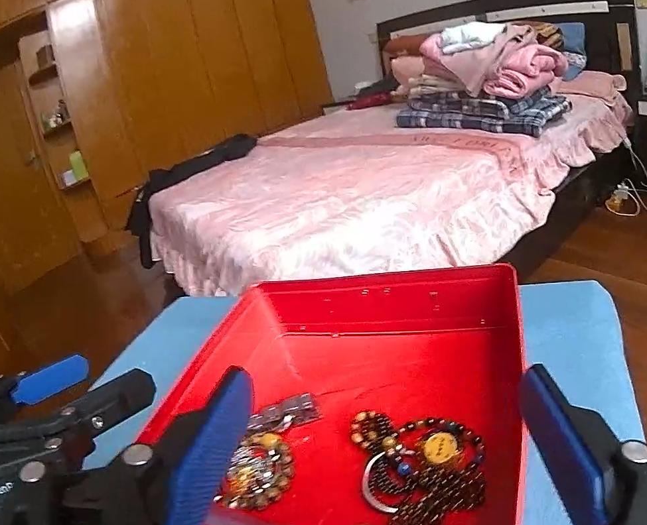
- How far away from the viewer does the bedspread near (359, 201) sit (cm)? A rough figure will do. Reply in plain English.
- The camera sees the bedspread near (359, 201) at a depth of 88 cm.
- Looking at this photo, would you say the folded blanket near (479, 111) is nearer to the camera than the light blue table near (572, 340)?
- Nope.
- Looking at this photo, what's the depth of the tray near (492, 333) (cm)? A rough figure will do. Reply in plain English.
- Looking through the camera, the tray near (492, 333) is about 32 cm away.
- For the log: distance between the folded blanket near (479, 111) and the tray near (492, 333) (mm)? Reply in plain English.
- The vector from the folded blanket near (479, 111) to the tray near (492, 333) has a length of 1083 mm.
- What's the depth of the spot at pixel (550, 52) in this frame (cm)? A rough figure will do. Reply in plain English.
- Looking through the camera, the spot at pixel (550, 52) is about 104 cm away.
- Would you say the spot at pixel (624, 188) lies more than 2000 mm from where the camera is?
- Nope.
